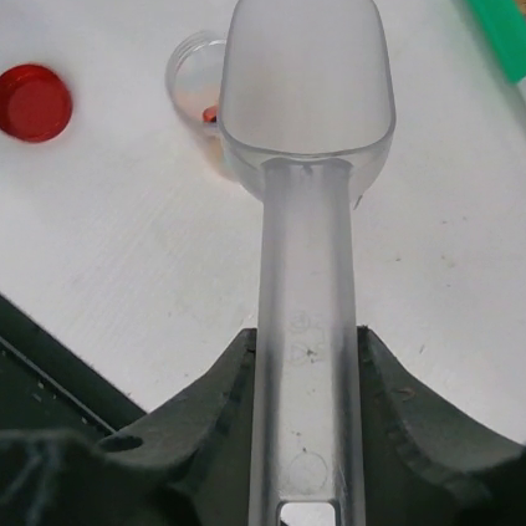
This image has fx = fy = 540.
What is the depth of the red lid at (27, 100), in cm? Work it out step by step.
Physical size ~ 6.6 cm
Endpoints: (1, 75), (59, 132)
Size in pixels = sqrt((59 - 1)**2 + (132 - 75)**2) = 81 px
Depth = focal length * physical size / size in pixels = 540 * 6.6 / 81 = 44.0 cm
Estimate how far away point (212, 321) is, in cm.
42.6
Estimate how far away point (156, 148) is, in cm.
44.1
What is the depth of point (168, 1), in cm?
45.4
